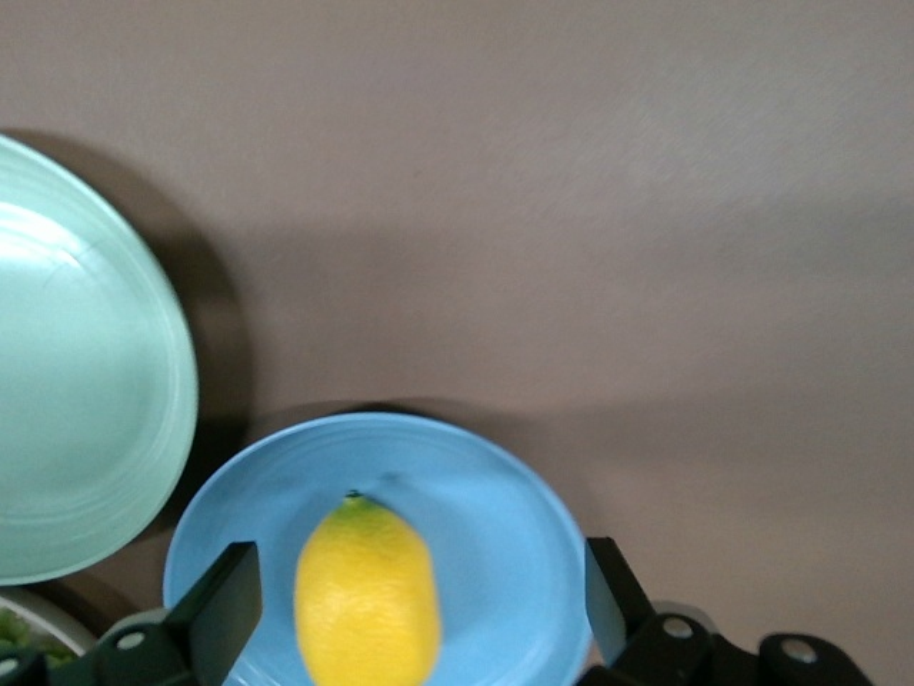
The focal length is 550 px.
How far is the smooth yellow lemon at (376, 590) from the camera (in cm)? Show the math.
Actual span ≈ 5.8 cm
Endpoints: (294, 590), (436, 590)
Apparent span = 436 − 294 = 142 px
Depth = focal length × actual span ÷ apparent span = 550 × 5.8 ÷ 142 = 22.5 cm
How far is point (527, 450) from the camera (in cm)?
26.6
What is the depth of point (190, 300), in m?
0.25
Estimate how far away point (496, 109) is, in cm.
23.0
